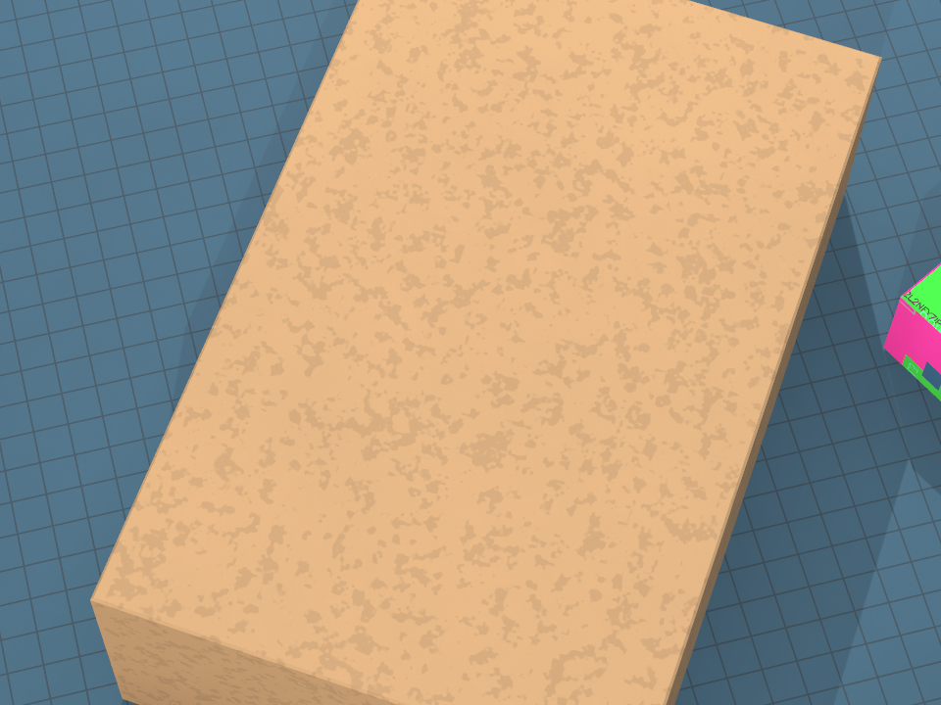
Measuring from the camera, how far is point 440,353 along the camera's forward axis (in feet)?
2.481

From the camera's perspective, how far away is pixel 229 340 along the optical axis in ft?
2.485

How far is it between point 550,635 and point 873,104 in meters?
0.266

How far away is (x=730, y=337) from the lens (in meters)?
0.760

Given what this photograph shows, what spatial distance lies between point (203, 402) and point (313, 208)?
0.232 ft

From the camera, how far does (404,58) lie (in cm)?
80.1

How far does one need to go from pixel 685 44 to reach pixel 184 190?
181mm

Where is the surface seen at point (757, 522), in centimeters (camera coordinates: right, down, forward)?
(9.0, 5.3, 82.5)

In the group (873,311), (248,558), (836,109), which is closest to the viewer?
(248,558)

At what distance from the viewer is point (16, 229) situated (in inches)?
34.21

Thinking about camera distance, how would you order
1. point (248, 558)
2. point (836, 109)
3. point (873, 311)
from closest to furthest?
point (248, 558)
point (836, 109)
point (873, 311)

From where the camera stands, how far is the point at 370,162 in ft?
2.574

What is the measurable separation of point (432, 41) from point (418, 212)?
6.1 cm

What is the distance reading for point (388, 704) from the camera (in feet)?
2.335

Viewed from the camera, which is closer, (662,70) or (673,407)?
(673,407)

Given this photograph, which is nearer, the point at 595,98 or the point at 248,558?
the point at 248,558

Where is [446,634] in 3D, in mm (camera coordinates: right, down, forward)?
(-7, 77, 718)

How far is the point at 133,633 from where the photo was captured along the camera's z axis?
2.409 ft

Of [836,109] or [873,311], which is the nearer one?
[836,109]

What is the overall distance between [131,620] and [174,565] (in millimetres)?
19

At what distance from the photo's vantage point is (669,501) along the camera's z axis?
0.736 metres

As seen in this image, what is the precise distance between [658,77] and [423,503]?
158mm

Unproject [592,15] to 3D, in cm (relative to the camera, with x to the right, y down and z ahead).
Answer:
(3.8, -10.4, 80.9)
